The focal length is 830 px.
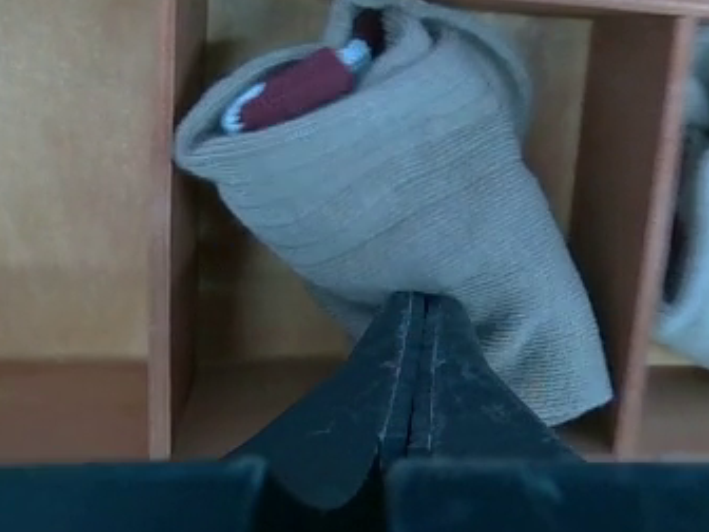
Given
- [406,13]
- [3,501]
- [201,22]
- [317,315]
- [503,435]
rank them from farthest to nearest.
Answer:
[317,315], [201,22], [406,13], [503,435], [3,501]

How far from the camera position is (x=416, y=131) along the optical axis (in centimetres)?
13.5

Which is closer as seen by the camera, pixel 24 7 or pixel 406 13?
pixel 406 13

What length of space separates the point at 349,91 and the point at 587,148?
6.3 cm

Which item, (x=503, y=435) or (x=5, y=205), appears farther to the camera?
(x=5, y=205)

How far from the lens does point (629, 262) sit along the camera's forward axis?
5.76 inches

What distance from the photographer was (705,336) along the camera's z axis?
6.00 inches

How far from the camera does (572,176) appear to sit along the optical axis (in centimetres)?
17.9

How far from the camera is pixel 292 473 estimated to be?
0.074 metres

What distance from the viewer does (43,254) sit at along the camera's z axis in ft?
0.591

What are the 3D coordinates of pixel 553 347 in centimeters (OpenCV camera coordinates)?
(3.5, 1.4, 14.2)

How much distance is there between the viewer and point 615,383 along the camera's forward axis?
0.151 metres

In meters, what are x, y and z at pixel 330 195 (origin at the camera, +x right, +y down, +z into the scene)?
(-0.004, -0.012, 0.135)

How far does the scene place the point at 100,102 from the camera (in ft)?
0.565

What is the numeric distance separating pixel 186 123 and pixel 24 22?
0.057 meters

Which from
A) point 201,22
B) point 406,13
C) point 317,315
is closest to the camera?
point 406,13

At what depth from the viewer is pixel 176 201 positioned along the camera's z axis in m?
0.142

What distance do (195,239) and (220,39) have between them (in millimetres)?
41

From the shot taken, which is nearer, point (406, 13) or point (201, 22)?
point (406, 13)

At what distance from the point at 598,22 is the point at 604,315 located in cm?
6.2

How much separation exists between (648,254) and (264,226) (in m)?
0.066

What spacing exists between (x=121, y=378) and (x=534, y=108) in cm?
10.4

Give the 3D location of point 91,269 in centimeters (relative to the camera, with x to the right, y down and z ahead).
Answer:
(-5.4, 0.0, 18.1)
